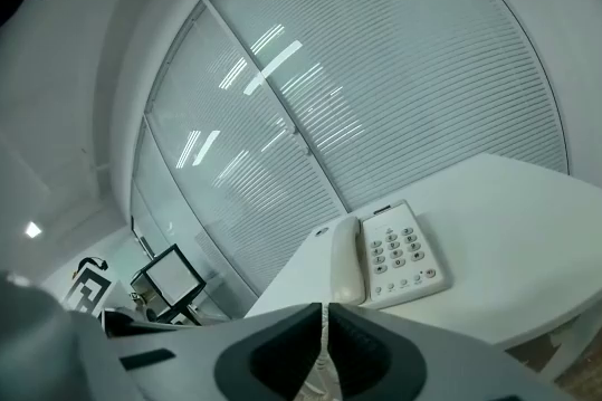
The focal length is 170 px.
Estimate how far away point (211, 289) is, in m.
1.74
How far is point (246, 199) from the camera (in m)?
0.94
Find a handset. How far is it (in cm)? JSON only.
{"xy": [347, 279], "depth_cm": 23.5}
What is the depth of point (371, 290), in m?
0.22
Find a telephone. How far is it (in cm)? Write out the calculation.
Position in the image: (384, 261)
Opposite edges: (330, 273), (429, 243)
Size in the image = sqrt((429 - 330)^2 + (273 - 243)^2) = 103 px
Physical size ≈ 15.6 cm
Distance = focal length * physical size / size in the image = 170 * 15.6 / 103 = 25.7 cm
